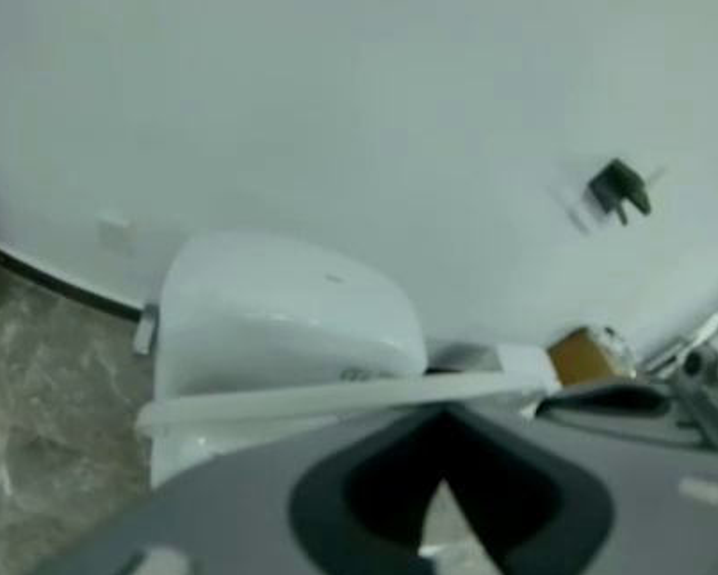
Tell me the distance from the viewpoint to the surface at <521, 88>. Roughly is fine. About 33 centimetres.
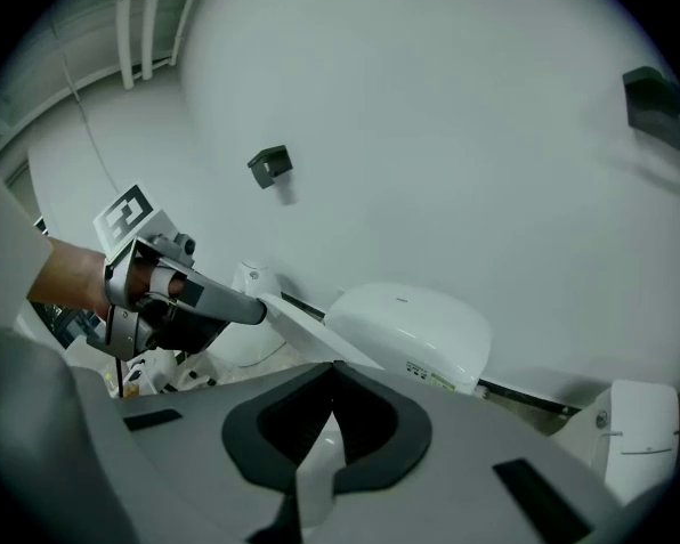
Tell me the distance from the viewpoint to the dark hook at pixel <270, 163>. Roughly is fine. About 58 centimetres.
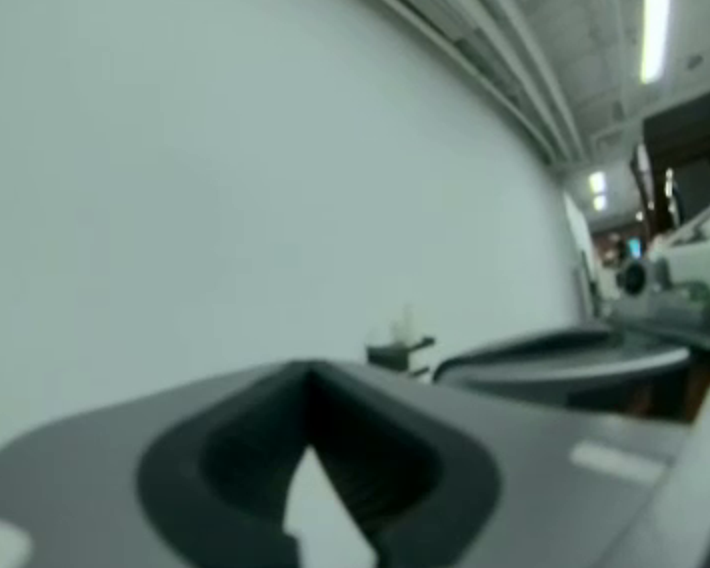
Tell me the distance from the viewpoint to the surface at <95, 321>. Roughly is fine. About 35 centimetres.
